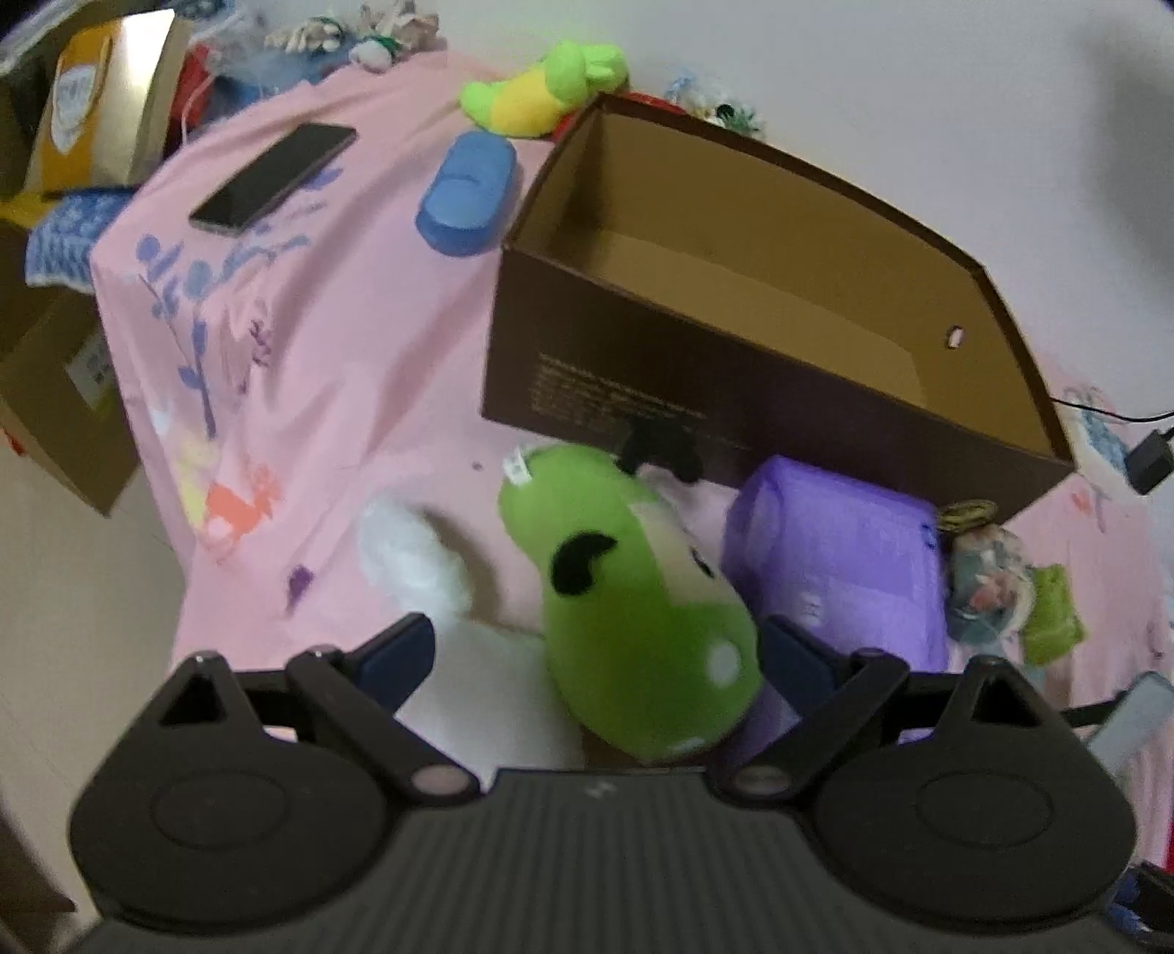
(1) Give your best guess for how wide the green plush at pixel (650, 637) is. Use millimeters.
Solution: Just about 61 mm.
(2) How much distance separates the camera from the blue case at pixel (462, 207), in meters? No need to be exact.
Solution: I'd estimate 0.33 m.
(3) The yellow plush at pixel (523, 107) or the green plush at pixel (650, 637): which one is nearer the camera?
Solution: The green plush is closer to the camera.
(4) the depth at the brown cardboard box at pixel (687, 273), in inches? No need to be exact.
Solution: About 15 in from the camera.
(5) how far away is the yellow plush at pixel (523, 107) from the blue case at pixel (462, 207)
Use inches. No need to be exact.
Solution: The distance is about 7 in.
